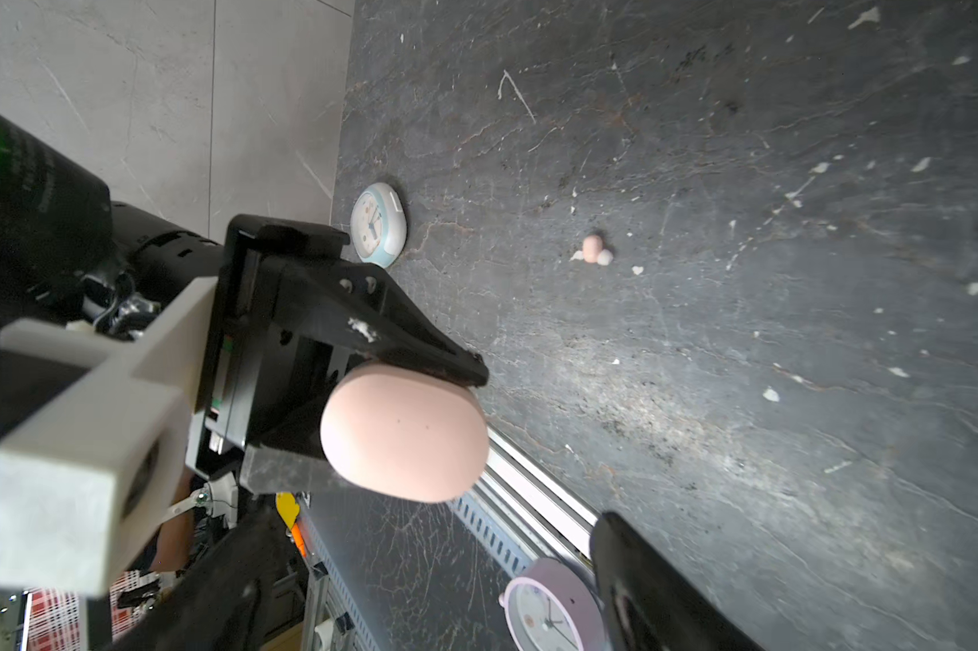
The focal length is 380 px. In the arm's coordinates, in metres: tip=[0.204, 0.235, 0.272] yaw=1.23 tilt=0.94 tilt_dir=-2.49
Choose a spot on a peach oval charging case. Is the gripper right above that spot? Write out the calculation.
Peach oval charging case: at (403, 435)
Spot straight below the gripper: (714, 381)
Error right in the picture ≈ -0.032 m
Error up in the picture ≈ 0.011 m, ignoring height (the point only appears below the landing spot because of the viewpoint)
Picture right, in the arm's axes = (cos(yaw), sin(yaw)) = (cos(1.23), sin(1.23)) = (0.334, 0.942)
Picture up, in the arm's axes = (-sin(yaw), cos(yaw)) = (-0.942, 0.334)
Move = error right × picture right + error up × picture up = -0.032 × (0.334, 0.942) + 0.011 × (-0.942, 0.334) = (-0.021, -0.026) m
Goal = tip + move = (0.204, 0.235) + (-0.021, -0.026) = (0.183, 0.209) m
Length of the move = √((-0.021)² + (-0.026)²) = 0.033 m
Lined up (within 0.02 m)? 0.033 ≥ 0.02, so no
